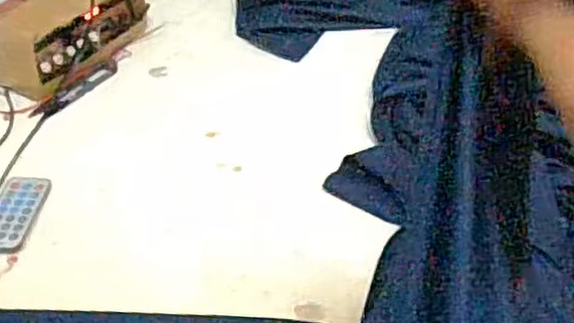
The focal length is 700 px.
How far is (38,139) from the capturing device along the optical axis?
66.8 centimetres

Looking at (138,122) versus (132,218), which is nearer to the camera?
(132,218)

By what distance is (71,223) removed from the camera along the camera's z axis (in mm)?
590

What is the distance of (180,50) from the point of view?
2.597ft

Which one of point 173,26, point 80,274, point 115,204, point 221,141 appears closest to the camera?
point 80,274

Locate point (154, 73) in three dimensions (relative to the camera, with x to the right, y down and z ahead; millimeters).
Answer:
(-146, -96, 763)

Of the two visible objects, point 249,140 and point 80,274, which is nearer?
point 80,274

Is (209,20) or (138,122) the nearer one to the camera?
(138,122)

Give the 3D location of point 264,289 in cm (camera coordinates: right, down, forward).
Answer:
(-1.7, 9.6, 52.9)

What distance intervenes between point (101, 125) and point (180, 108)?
0.269 ft

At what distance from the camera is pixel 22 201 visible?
0.60 m

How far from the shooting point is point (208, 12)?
847mm

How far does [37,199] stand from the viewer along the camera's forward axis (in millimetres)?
606

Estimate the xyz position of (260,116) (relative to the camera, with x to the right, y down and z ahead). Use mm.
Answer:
(-26, -45, 699)

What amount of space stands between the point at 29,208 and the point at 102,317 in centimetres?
17.9

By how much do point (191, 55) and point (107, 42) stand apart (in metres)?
0.09

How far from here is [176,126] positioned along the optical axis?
693mm

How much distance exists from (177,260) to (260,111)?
205mm

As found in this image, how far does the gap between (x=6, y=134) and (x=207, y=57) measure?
0.23 m

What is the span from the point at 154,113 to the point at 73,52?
0.12 metres

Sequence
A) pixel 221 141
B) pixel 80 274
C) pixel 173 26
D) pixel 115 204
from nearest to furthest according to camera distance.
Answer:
pixel 80 274, pixel 115 204, pixel 221 141, pixel 173 26

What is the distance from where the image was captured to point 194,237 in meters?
0.58

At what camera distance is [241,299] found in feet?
1.72
